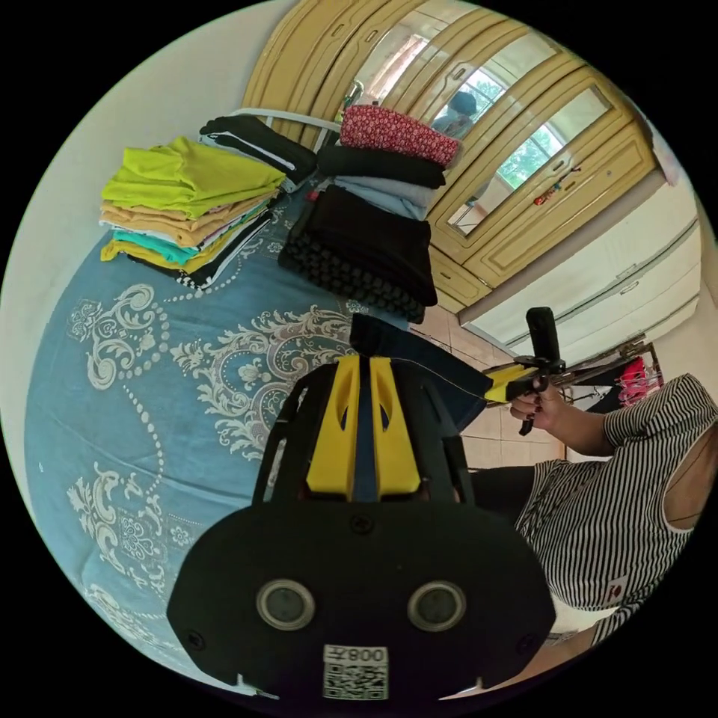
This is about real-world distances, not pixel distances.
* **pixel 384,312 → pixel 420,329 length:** 1151 millimetres
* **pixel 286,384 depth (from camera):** 477 millimetres
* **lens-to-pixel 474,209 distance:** 1053 millimetres
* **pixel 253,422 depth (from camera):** 419 millimetres
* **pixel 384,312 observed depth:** 666 millimetres
